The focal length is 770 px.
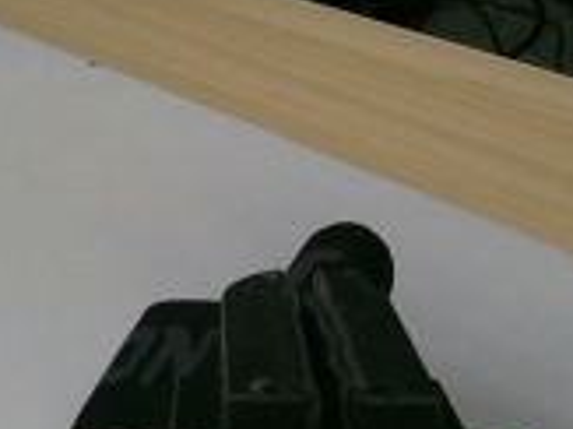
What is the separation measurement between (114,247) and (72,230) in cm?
1.8

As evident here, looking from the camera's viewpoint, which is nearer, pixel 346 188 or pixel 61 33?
pixel 346 188

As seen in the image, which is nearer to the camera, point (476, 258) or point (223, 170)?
point (476, 258)

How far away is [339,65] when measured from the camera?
0.326 m

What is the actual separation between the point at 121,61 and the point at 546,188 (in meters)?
0.188

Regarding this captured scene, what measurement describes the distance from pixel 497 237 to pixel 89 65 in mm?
176

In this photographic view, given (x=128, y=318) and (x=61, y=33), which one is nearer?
(x=128, y=318)

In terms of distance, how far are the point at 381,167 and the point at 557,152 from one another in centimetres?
6.1

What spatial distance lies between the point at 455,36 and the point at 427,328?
1266 mm

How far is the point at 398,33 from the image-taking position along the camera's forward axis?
337 millimetres

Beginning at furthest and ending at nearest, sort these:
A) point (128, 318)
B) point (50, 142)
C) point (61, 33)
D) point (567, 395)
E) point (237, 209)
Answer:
point (61, 33), point (50, 142), point (237, 209), point (128, 318), point (567, 395)

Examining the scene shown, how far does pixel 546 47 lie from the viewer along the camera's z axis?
1356 mm

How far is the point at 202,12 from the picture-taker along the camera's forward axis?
0.364 meters

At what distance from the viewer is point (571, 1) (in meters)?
1.428

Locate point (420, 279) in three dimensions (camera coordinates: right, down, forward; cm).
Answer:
(3.8, 1.9, 22.3)

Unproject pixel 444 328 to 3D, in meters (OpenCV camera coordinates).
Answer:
(0.043, 0.031, 0.210)

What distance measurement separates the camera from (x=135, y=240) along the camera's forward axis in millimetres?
242

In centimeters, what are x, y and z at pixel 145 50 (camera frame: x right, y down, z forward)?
(-6.4, -7.3, 34.7)

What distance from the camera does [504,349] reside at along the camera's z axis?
20.4cm

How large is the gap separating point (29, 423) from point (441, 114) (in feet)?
0.618

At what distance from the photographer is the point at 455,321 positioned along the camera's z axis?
0.212m

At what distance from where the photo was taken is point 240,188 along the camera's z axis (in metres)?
0.254

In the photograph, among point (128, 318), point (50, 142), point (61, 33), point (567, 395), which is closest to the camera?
point (567, 395)
